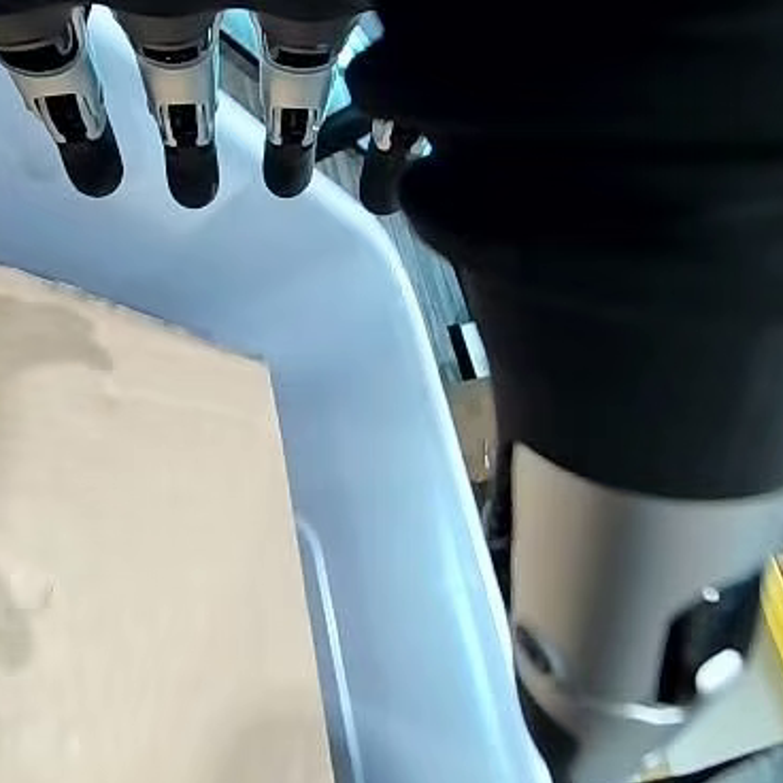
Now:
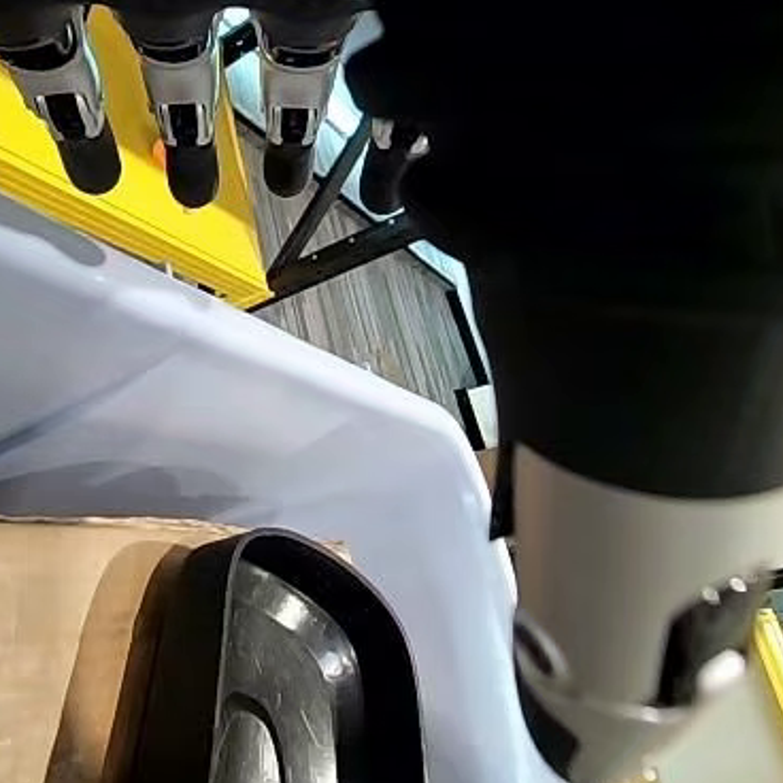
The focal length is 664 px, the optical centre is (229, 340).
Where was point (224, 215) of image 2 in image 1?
hidden
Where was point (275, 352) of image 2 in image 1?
hidden
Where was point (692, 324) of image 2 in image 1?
on the gripper
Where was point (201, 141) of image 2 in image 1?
on the gripper
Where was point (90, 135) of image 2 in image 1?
on the gripper
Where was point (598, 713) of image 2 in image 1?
on the gripper
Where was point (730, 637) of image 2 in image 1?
on the gripper
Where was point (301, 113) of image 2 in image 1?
on the gripper
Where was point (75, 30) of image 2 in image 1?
on the gripper
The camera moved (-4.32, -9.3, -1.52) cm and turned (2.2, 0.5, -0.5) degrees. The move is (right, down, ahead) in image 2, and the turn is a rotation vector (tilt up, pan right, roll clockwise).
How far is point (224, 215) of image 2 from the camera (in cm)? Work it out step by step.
Same point in image 1: hidden, so can't triangulate
Estimated depth ≈ 74.7 cm
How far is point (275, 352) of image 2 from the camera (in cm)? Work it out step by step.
Same point in image 1: hidden, so can't triangulate
Estimated depth ≈ 20.7 cm
